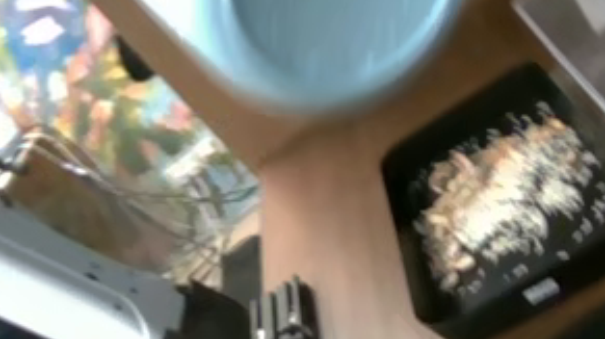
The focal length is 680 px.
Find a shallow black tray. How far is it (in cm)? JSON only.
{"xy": [510, 294], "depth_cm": 47.9}
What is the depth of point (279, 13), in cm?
12.4
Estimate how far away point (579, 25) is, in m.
0.648
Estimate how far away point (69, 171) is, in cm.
255.7
